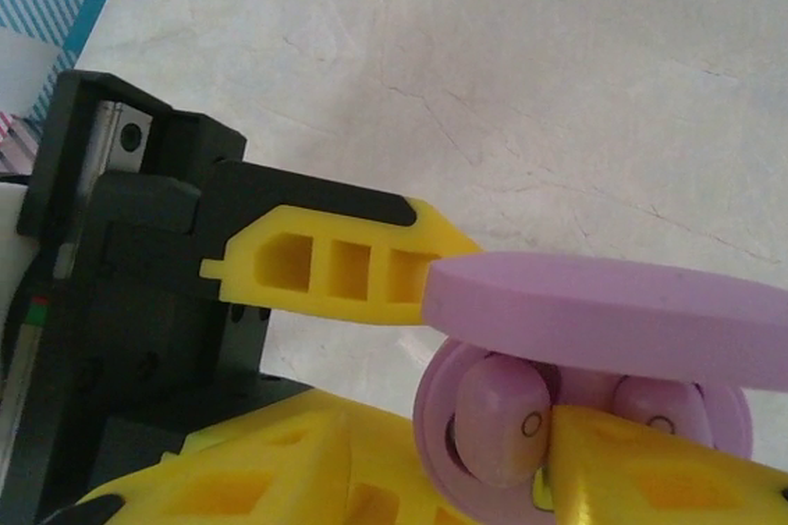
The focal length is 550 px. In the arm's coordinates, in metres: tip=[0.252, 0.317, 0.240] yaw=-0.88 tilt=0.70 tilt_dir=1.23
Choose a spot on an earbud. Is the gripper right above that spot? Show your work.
Earbud: at (496, 428)
Spot straight below the gripper: (448, 433)
Error right in the picture ≈ 0.010 m
Error up in the picture ≈ 0.002 m
Picture right, in the arm's axes = (cos(yaw), sin(yaw)) = (cos(-0.88), sin(-0.88)) = (0.637, -0.771)
Picture up, in the arm's axes = (-sin(yaw), cos(yaw)) = (0.771, 0.637)
Move = error right × picture right + error up × picture up = 0.010 × (0.637, -0.771) + 0.002 × (0.771, 0.637) = (0.008, -0.006) m
Goal = tip + move = (0.252, 0.317) + (0.008, -0.006) = (0.260, 0.311) m
Distance to move = √(0.008² + (-0.006)²) = 0.010 m
Lined up (within 0.02 m)? 0.010 < 0.02, so yes
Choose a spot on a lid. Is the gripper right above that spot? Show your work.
Lid: at (639, 316)
Spot straight below the gripper: (448, 433)
Error right in the picture ≈ 0.034 m
Error up in the picture ≈ 0.020 m
Picture right, in the arm's axes = (cos(yaw), sin(yaw)) = (cos(-0.88), sin(-0.88)) = (0.637, -0.771)
Picture up, in the arm's axes = (-sin(yaw), cos(yaw)) = (0.771, 0.637)
Move = error right × picture right + error up × picture up = 0.034 × (0.637, -0.771) + 0.020 × (0.771, 0.637) = (0.037, -0.013) m
Goal = tip + move = (0.252, 0.317) + (0.037, -0.013) = (0.289, 0.304) m
Distance to move = √(0.037² + (-0.013)²) = 0.039 m
Lined up (within 0.02 m)? 0.039 ≥ 0.02, so no
